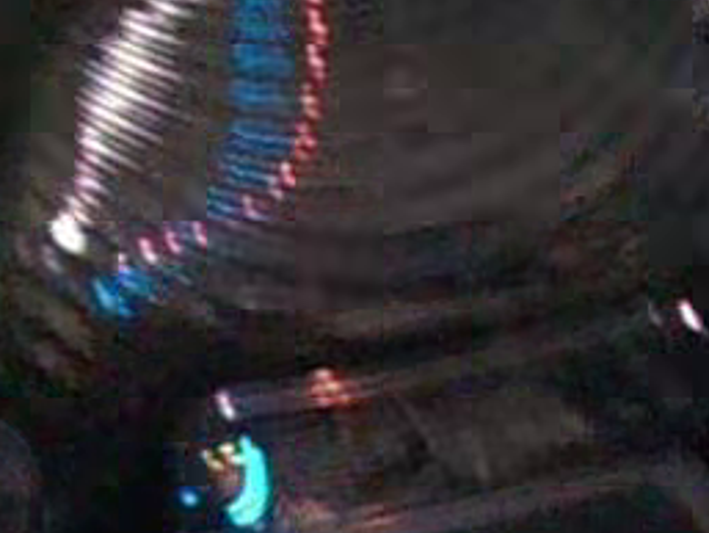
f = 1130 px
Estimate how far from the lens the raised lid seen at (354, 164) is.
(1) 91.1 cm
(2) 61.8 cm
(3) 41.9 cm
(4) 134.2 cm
(3)
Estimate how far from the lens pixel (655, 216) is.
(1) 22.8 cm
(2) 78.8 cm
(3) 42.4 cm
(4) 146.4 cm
(3)
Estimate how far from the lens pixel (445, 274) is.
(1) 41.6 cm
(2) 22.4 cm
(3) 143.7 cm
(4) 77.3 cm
(1)
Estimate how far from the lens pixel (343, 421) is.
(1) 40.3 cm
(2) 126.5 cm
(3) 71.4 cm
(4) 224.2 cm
(1)
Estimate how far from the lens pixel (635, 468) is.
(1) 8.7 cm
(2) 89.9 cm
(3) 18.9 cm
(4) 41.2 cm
(4)
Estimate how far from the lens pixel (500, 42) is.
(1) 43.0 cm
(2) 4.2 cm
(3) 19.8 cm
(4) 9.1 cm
(1)
